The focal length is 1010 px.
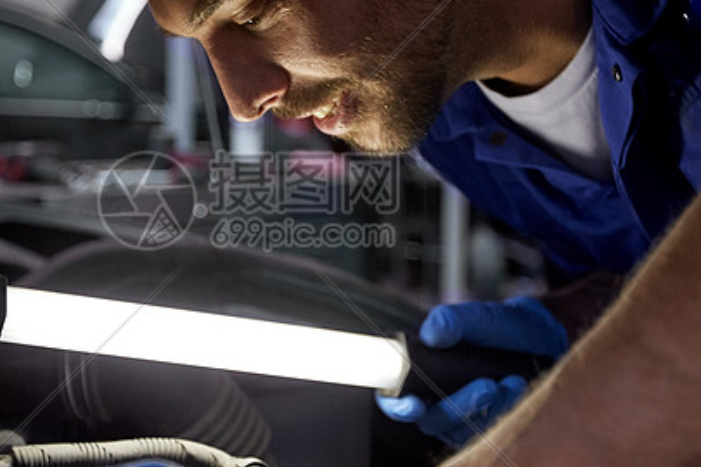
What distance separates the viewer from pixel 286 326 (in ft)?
3.69

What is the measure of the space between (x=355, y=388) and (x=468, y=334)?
160 millimetres

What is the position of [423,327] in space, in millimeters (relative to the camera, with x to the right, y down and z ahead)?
(92, 121, 1322)

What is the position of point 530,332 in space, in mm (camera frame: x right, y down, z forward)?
(242, 135, 1410)

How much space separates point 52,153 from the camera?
13.1 ft

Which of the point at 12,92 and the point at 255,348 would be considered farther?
the point at 12,92

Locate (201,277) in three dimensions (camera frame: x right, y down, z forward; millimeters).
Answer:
(-221, 65, 1485)

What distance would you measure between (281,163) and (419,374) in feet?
5.21

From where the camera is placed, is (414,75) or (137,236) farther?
(137,236)

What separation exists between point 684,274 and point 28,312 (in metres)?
0.59

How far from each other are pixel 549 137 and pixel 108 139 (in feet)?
11.4

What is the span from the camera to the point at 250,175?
2.59 m

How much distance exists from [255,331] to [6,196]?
1847 millimetres

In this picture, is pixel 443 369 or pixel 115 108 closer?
pixel 443 369

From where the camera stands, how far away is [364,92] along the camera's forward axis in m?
1.27

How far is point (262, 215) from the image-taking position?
7.68 feet

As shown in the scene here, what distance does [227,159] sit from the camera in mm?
2673

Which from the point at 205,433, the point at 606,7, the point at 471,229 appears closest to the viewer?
the point at 205,433

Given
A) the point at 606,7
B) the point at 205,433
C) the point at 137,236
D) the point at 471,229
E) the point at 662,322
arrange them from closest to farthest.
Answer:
1. the point at 662,322
2. the point at 205,433
3. the point at 606,7
4. the point at 137,236
5. the point at 471,229

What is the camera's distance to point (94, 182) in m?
3.15

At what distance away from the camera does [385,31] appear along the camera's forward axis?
3.97ft

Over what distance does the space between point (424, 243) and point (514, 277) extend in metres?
0.60

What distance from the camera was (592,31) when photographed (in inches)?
52.2
